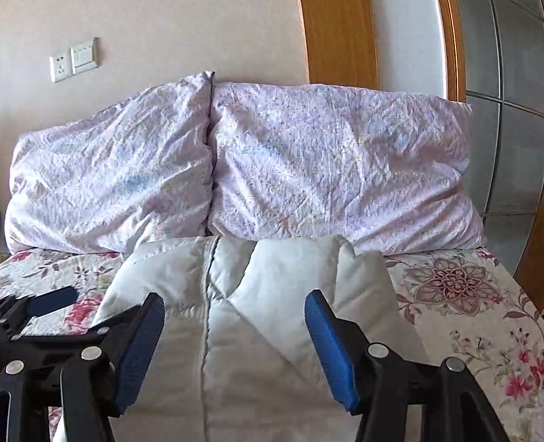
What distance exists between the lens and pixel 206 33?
0.522 m

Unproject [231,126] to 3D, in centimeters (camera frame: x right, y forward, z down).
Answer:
(-7.3, 50.3, -17.9)

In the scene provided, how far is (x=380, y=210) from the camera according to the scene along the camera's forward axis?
0.483 meters

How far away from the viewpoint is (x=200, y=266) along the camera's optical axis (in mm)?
240

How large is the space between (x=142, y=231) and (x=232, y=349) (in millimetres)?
404

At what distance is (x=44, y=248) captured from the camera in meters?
0.531

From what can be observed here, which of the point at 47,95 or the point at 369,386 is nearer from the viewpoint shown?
the point at 369,386

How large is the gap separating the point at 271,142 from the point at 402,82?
372 millimetres

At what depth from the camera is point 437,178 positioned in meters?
0.483

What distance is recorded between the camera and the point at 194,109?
0.508 m

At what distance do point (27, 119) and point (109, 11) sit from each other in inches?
17.06

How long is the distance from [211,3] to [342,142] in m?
0.435

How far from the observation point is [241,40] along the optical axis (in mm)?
533

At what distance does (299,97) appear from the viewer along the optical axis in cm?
49.9

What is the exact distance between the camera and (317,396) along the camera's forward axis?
136 millimetres

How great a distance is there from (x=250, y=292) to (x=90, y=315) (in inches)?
13.06

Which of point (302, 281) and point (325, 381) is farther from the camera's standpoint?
point (302, 281)

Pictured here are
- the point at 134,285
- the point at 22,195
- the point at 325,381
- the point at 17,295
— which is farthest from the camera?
the point at 22,195

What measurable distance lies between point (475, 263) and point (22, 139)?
3.916ft

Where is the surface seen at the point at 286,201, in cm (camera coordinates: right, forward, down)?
(2.5, 49.8, -3.4)

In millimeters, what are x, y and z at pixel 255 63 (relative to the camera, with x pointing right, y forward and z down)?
(-28, 557, -354)

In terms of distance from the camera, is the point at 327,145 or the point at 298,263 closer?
the point at 298,263

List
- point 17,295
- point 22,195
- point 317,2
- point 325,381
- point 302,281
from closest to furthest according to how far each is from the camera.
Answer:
1. point 325,381
2. point 302,281
3. point 17,295
4. point 317,2
5. point 22,195
